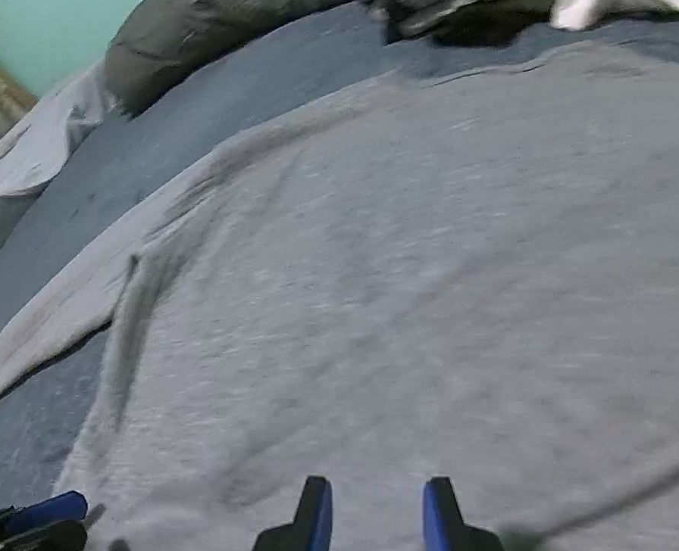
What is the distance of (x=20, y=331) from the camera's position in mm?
445

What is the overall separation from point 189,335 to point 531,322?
21.4 cm

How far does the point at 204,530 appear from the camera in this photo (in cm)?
19.8

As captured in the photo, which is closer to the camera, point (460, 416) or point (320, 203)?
point (460, 416)

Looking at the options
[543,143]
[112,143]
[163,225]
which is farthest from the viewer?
[112,143]

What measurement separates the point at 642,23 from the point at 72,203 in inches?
33.84

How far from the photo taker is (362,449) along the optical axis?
0.20 metres

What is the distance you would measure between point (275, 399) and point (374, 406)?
5.7cm

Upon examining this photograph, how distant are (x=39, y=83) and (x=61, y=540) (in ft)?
6.18

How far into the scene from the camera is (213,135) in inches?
22.33

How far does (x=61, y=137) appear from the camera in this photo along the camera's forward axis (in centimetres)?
104.2

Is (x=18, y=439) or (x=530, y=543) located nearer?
(x=530, y=543)

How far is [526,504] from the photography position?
146 mm

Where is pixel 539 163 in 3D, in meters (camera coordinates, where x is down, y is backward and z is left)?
(-0.071, -0.253, -0.116)

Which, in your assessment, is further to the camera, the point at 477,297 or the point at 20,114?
the point at 20,114

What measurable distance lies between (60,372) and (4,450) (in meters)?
0.11

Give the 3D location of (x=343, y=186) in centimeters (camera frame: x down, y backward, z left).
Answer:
(-6.4, -32.8, -0.2)

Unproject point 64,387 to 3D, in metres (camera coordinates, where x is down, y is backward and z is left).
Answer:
(0.086, -0.352, 0.247)

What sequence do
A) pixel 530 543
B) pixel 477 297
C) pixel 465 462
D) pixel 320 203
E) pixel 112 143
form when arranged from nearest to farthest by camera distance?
pixel 530 543
pixel 465 462
pixel 477 297
pixel 320 203
pixel 112 143

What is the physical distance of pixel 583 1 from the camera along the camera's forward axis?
1.202ft

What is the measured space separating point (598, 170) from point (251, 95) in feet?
1.64

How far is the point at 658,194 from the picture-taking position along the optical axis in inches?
7.82

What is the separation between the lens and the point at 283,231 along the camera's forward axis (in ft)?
1.06
